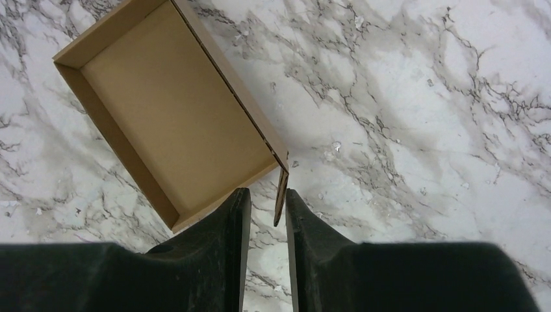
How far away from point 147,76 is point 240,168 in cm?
13.4

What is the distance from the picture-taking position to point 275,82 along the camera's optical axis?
28.1cm

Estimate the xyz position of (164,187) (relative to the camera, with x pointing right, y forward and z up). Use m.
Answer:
(-0.119, 0.295, -0.031)

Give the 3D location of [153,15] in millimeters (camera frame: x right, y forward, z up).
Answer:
(-125, 282, 144)

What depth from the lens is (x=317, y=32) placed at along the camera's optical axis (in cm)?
27.4

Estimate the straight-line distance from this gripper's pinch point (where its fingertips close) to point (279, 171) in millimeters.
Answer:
138

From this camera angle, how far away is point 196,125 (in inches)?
11.36

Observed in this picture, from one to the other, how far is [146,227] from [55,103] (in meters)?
0.165

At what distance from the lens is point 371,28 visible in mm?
270

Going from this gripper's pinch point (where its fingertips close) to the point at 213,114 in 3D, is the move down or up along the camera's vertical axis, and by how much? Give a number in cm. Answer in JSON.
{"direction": "up", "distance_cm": 6.2}

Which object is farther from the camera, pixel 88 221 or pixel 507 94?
pixel 88 221

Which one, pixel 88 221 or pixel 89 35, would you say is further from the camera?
pixel 88 221

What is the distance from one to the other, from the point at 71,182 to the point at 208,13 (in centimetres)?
23.3

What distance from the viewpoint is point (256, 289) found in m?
0.300

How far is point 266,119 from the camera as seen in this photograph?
278mm

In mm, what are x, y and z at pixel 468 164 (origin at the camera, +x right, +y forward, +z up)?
(188, 274, -6)

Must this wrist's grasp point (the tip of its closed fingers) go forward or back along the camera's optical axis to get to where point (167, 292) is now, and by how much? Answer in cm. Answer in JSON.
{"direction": "back", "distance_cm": 10.1}

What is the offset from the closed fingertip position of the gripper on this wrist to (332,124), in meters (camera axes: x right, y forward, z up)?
(0.060, 0.131, 0.052)

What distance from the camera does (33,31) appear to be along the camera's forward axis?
11.59 inches

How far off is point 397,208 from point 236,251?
23.1 centimetres

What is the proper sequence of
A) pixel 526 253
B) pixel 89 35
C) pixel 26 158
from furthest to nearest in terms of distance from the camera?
pixel 26 158, pixel 526 253, pixel 89 35

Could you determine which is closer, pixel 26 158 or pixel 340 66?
pixel 340 66

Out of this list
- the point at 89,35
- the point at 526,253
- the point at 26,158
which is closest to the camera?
the point at 89,35

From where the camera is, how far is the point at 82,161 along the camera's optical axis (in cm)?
30.2

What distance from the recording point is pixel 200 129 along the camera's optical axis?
28.8 centimetres

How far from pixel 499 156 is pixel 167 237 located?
34.7 cm

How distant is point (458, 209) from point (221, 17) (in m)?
0.304
